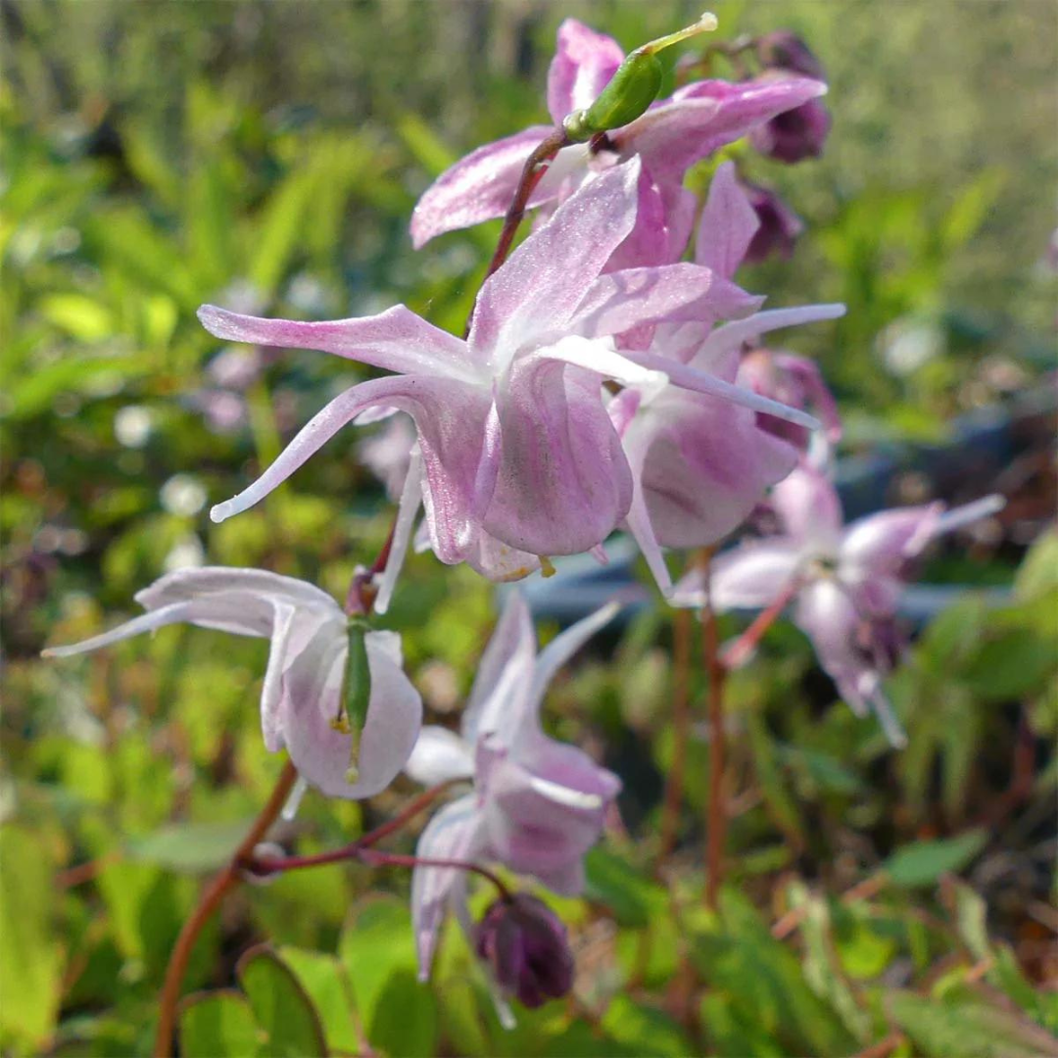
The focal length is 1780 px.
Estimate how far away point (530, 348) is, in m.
0.11
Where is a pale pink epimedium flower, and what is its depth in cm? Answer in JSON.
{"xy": [512, 387], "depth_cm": 11.0}
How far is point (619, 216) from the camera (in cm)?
10.8
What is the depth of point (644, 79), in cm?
10.9
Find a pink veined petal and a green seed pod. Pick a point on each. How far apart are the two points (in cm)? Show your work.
Pink veined petal: pixel (357, 339), depth: about 10.8 cm
Green seed pod: pixel (356, 693), depth: about 11.9 cm
Offset in the image plane: about 2.3 cm
Depth offset = 11.9 - 10.8 = 1.1 cm
Distance = sqrt(offset in the image plane^2 + depth offset^2) = sqrt(2.3^2 + 1.1^2) = 2.5 cm
